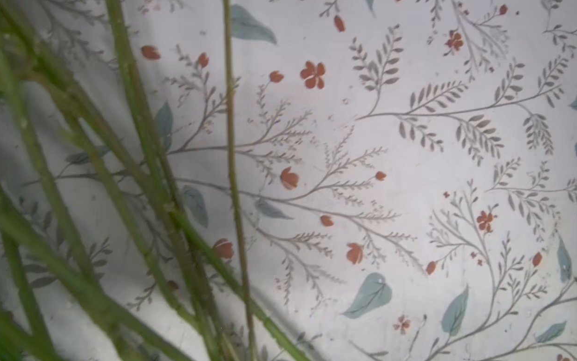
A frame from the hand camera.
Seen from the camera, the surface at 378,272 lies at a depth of 190 mm.
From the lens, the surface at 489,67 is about 245 mm away.
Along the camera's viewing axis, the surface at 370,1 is 219 mm out.
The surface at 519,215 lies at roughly 234 mm from the camera.
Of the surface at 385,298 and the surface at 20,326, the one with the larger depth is the surface at 385,298.
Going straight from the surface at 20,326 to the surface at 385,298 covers 190 mm.
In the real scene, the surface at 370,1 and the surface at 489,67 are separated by 95 mm, point to point.
